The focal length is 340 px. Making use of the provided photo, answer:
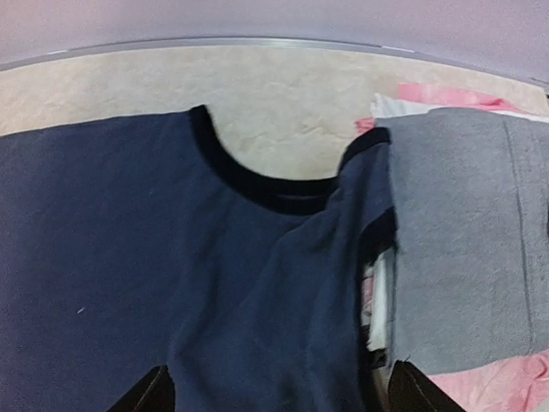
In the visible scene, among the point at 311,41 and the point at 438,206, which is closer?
the point at 438,206

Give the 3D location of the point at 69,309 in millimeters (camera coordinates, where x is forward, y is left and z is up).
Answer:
(300, 213, -106)

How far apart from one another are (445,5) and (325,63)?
0.16 metres

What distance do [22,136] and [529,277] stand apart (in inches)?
23.36

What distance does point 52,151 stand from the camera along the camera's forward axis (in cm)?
36.5

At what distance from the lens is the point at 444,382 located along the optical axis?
0.25m

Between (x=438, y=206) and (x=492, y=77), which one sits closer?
(x=438, y=206)

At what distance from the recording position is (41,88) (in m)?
0.41

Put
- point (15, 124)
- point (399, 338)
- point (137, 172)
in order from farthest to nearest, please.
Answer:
1. point (15, 124)
2. point (137, 172)
3. point (399, 338)

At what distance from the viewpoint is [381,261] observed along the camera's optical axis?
250mm

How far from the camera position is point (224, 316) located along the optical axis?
0.29 meters

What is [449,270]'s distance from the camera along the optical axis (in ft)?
0.72

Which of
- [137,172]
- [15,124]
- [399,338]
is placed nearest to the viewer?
[399,338]

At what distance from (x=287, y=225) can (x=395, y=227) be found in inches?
4.37

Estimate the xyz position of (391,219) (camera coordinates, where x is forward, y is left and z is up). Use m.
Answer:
(0.228, -0.081, -0.009)

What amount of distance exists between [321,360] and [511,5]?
0.43 meters

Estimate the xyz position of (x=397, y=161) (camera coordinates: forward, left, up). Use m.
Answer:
(0.252, -0.095, 0.034)

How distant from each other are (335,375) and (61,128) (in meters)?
0.42

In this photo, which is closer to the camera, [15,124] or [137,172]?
[137,172]

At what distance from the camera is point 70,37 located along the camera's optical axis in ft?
1.36

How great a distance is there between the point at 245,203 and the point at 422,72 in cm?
26.4

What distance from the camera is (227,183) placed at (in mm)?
330

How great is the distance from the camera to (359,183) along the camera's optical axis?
0.24 metres
